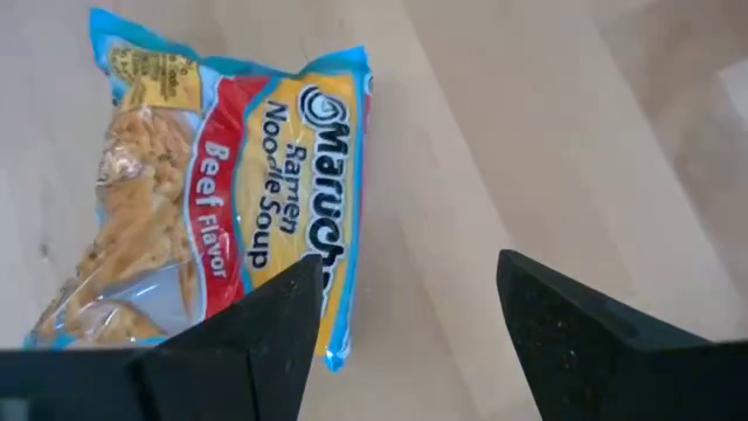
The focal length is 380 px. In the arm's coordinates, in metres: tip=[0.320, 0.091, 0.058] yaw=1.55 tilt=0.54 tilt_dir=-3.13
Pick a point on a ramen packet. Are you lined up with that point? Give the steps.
Ramen packet: at (231, 164)
Spot straight below the gripper: (399, 277)
Gap right in the image ≈ -0.064 m
Gap up in the image ≈ 0.041 m
Image right, in the arm's axes = (cos(yaw), sin(yaw)) = (cos(1.55), sin(1.55)) = (0.021, 1.000)
Image up, in the arm's axes = (-sin(yaw), cos(yaw)) = (-1.000, 0.021)
Move = gap right × image right + gap up × image up = -0.064 × (0.021, 1.000) + 0.041 × (-1.000, 0.021) = (-0.042, -0.063) m
Target = tip + move = (0.320, 0.091) + (-0.042, -0.063) = (0.278, 0.028) m
Distance to move = √((-0.042)² + (-0.063)²) = 0.076 m
Lined up (within 0.02 m)? 0.076 ≥ 0.02, so no
